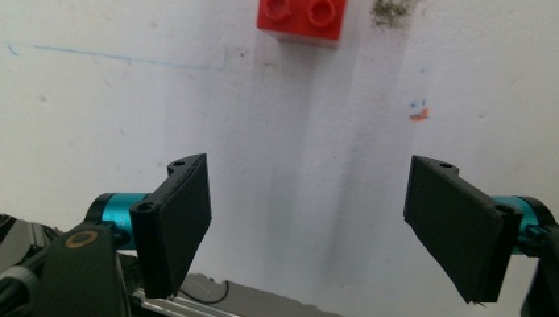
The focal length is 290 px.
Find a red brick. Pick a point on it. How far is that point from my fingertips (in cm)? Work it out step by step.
Where the fingertips would meet: at (304, 177), depth ≈ 11.4 cm
Red brick: at (302, 21), depth ≈ 10.6 cm
Ahead = object depth − fingertip depth = 10.6 − 11.4 = -0.8 cm
Right of the fingertips ≈ -0.1 cm
Down from the fingertips ≈ -5.8 cm
Total distance = √(ahead² + right² + down²) = √((-0.8)² + (-0.1)² + (-5.8)²) = 5.9 cm
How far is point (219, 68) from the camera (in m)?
0.154
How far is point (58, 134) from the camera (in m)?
0.186
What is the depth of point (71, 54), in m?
0.170
